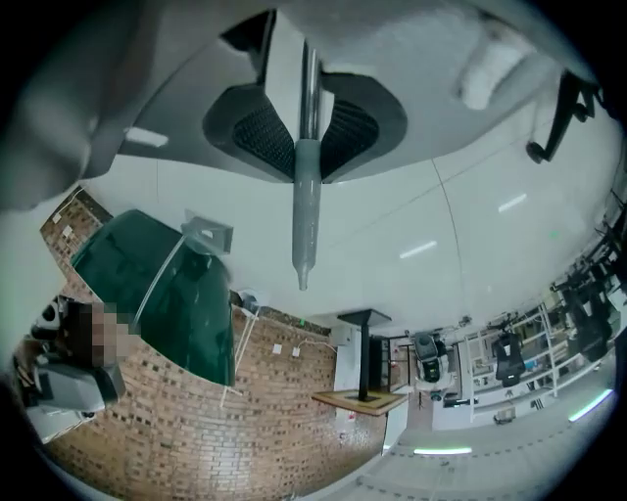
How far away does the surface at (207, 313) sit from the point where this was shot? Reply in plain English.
The surface at (207, 313) has a depth from the camera of 23.9 inches.

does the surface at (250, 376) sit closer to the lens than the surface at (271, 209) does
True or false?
False

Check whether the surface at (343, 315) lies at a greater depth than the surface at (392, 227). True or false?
True

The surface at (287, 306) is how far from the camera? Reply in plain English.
Looking through the camera, the surface at (287, 306) is about 54.1 inches away.

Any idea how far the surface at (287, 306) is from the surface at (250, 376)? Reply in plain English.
The surface at (287, 306) and the surface at (250, 376) sit about 29.4 inches from each other.

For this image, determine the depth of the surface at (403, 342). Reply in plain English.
From where the picture was taken, the surface at (403, 342) is about 87.5 inches away.

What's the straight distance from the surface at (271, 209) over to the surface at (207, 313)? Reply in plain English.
The straight-line distance between the surface at (271, 209) and the surface at (207, 313) is 23.2 inches.

